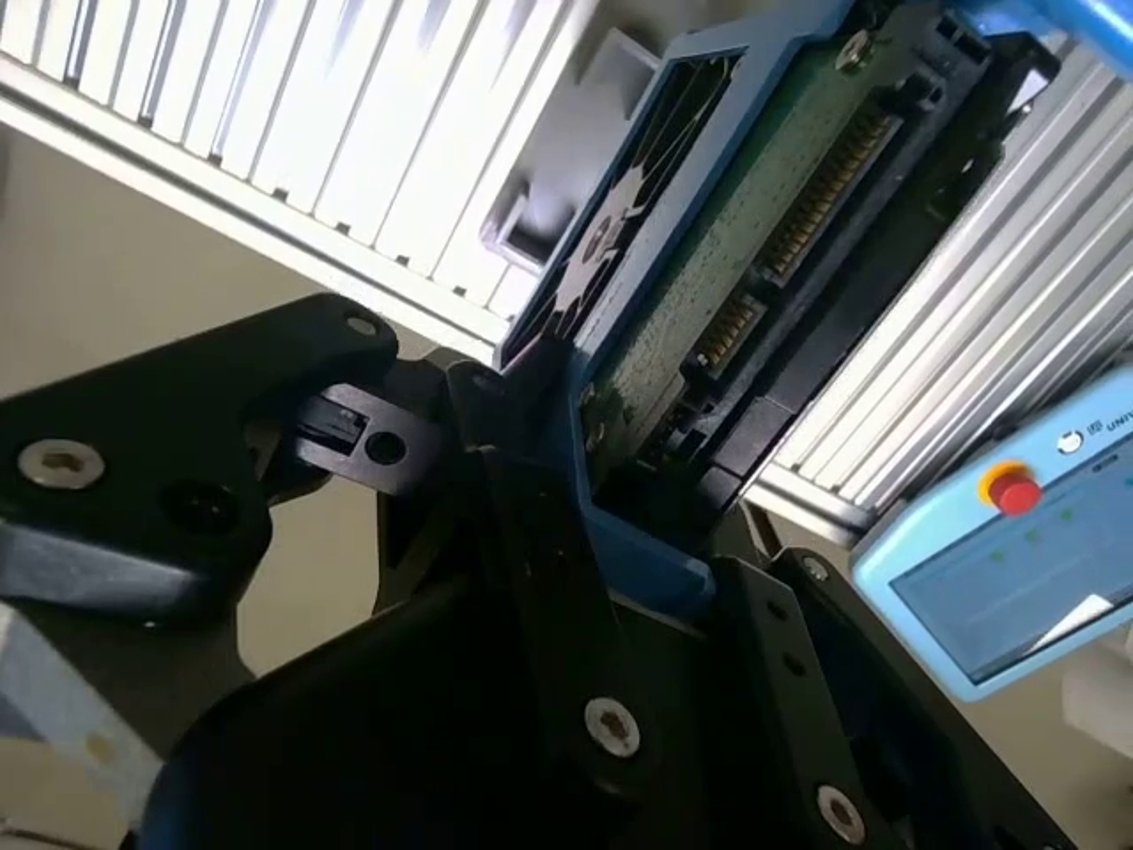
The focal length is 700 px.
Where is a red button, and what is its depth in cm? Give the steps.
Position in the image: (1013, 491)
Edge pixels: (998, 476), (1031, 508)
Size in pixels = sqrt((1031 - 998)^2 + (508 - 476)^2) = 46 px
Real size ≈ 2.9 cm
Distance from the camera = focal length * real size / size in pixels = 700 * 2.9 / 46 = 44.1 cm
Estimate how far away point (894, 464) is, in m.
0.524
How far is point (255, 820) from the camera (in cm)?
5.3
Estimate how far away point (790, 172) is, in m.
0.108
